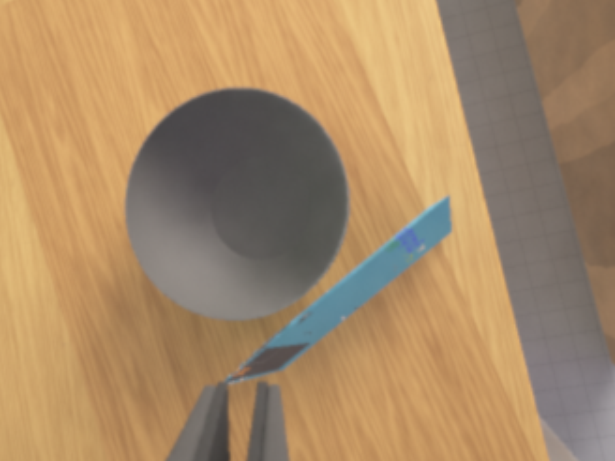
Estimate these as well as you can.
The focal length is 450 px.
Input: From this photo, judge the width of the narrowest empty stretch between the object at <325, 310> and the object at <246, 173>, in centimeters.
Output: 0.8
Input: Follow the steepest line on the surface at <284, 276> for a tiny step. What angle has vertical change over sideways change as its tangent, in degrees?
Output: 50
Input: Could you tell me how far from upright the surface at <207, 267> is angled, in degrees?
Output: 38
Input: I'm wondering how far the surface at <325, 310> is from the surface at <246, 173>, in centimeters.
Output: 12.7
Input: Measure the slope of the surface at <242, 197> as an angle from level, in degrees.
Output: 0
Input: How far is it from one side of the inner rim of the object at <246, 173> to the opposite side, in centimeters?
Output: 13.6
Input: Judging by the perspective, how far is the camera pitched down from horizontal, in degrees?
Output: 81
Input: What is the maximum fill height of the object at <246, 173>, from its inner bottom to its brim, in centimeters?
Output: 6.3
